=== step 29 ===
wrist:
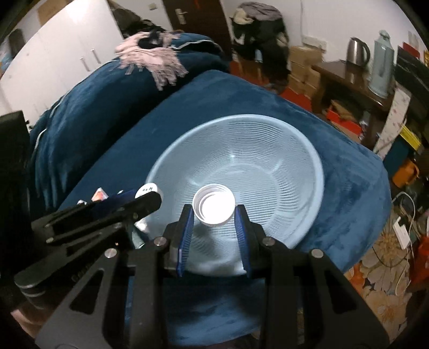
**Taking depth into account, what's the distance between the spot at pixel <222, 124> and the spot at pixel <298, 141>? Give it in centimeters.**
14.4 centimetres.

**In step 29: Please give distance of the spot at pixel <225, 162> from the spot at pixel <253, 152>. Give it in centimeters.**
6.0 centimetres.

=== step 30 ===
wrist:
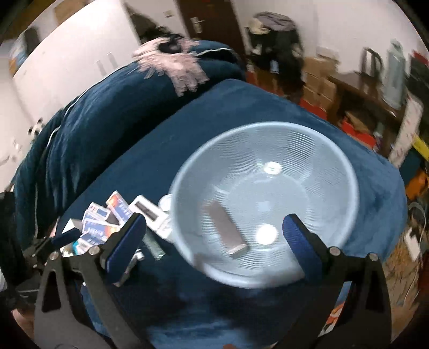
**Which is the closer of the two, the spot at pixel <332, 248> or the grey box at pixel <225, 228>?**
The spot at pixel <332, 248>.

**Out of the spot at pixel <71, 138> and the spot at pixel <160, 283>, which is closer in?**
The spot at pixel <160, 283>.

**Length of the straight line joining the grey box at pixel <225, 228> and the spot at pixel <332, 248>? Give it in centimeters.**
18.5 centimetres.

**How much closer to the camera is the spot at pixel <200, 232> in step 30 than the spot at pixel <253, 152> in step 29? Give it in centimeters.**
6.2 centimetres.

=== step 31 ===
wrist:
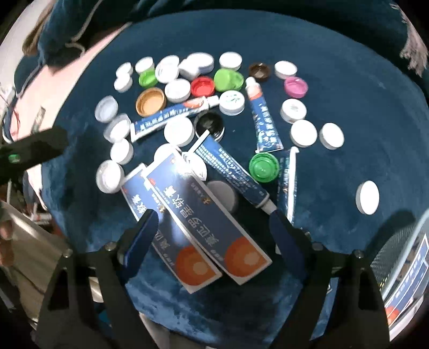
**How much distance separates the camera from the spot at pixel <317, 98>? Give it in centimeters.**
16.8 centimetres.

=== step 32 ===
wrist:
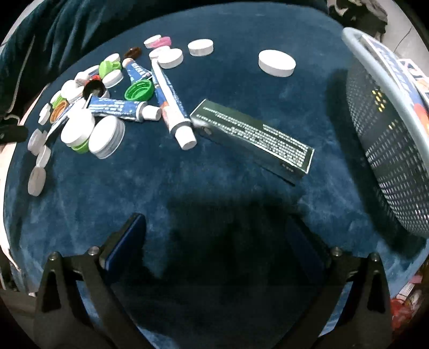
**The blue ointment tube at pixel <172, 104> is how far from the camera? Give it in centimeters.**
11.9 centimetres.

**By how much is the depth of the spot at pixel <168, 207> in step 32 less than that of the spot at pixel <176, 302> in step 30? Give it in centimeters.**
9.1 centimetres.

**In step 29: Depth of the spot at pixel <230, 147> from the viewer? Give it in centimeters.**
31.6 centimetres.

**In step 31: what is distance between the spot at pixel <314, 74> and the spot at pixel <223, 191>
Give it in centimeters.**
21.2 centimetres.

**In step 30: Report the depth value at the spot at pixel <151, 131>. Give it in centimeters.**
62.3 centimetres.

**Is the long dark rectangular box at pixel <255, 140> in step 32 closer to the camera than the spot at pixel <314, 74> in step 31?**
Yes.

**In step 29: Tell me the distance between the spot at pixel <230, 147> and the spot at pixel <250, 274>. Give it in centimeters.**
26.9 centimetres.

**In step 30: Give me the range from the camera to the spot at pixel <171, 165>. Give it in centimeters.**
43.4 centimetres.

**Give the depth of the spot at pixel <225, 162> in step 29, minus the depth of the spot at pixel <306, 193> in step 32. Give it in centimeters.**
22.9 centimetres.

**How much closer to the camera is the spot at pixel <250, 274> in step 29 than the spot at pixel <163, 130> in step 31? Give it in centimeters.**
11.1 centimetres.

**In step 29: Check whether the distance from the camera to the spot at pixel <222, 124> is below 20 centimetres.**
No.

